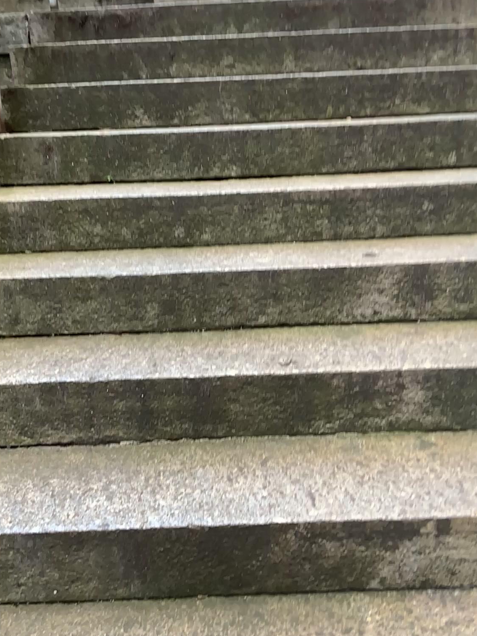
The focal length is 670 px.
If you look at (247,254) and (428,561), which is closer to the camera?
(428,561)

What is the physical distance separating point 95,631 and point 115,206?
1.26 m

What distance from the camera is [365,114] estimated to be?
8.26ft

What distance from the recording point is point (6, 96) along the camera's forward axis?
8.43 ft

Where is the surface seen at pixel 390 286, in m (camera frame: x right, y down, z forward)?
(0.40, -0.08, 1.78)

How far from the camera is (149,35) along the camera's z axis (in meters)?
2.86

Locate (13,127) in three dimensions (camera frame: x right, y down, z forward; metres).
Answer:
(-0.83, -0.70, 2.50)

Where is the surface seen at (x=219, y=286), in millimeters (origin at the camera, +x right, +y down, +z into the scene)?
(-50, -84, 1778)

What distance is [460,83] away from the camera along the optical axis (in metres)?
2.60

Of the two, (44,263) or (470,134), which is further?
(470,134)

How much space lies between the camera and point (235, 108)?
256 centimetres

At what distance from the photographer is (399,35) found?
9.13 ft

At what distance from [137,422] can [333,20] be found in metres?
2.10

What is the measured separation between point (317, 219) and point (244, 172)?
36 centimetres

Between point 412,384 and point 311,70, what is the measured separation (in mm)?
1617

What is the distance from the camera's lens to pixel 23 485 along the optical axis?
1.42 m

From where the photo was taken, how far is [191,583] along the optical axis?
1.31 metres

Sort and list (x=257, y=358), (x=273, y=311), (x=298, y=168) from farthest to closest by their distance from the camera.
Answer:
(x=298, y=168) → (x=273, y=311) → (x=257, y=358)

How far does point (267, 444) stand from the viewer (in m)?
1.53

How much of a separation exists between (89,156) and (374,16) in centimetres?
143

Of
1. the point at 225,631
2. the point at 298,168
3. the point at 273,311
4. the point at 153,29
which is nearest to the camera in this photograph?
the point at 225,631

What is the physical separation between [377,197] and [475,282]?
0.53m

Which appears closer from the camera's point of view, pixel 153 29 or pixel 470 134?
pixel 470 134
